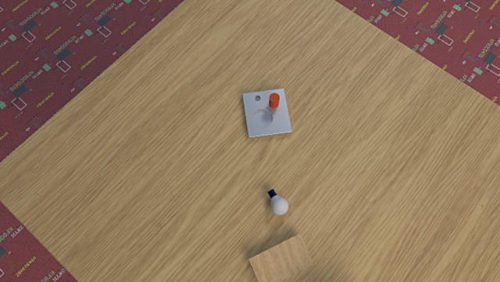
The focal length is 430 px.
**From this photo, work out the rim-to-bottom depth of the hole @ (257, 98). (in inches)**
0.3in

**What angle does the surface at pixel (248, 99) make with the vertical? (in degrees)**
90°

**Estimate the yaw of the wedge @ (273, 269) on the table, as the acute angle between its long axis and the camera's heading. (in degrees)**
65°

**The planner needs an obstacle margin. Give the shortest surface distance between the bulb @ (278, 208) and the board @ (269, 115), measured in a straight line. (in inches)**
4.3in

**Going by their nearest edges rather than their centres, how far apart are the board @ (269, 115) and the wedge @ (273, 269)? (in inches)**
7.7in

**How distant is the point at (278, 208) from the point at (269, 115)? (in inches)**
7.6in

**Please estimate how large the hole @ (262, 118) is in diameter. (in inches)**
1.7in

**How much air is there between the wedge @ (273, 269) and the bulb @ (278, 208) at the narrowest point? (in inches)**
1.7in

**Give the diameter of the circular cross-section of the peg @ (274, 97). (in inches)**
0.8in

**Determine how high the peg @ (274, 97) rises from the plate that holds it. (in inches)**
1.0in

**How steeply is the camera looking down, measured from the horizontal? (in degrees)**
68°

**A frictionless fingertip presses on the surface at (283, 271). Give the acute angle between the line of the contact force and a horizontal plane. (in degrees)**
68°

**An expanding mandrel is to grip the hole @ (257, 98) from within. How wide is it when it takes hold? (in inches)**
0.5in

